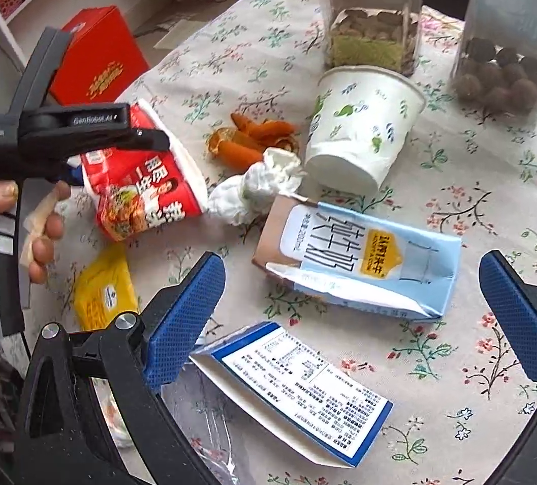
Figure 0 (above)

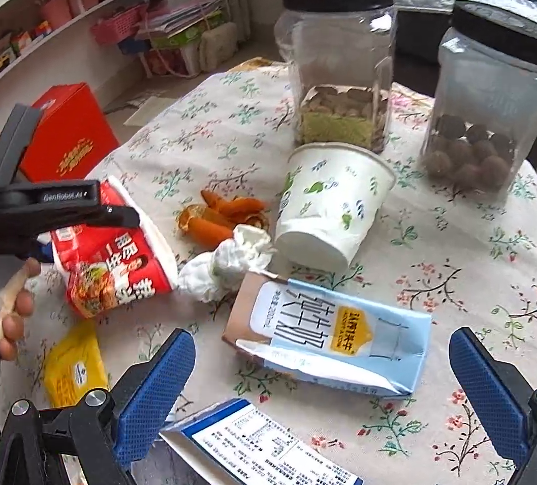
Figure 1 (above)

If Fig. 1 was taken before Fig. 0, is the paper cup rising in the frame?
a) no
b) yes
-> b)
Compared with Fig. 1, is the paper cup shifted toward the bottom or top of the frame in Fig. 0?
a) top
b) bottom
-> a)
